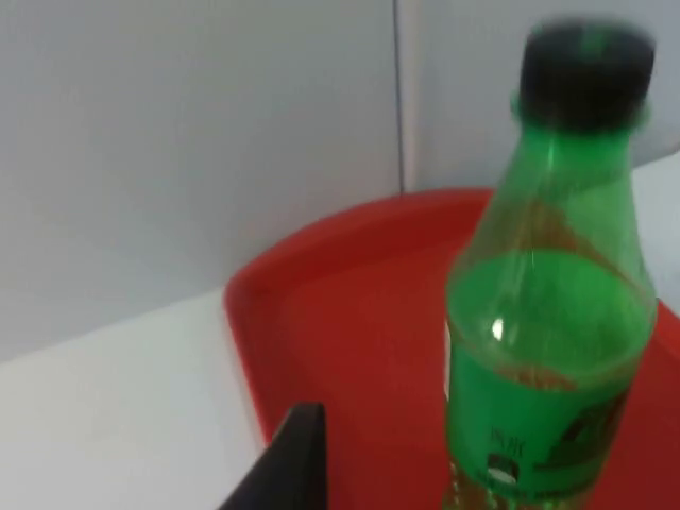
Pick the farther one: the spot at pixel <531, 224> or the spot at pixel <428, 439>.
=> The spot at pixel <428, 439>.
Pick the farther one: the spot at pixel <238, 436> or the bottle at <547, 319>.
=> The spot at pixel <238, 436>.
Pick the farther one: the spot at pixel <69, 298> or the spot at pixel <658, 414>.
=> The spot at pixel <69, 298>.
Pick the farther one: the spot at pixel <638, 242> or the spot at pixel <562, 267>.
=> The spot at pixel <638, 242>.
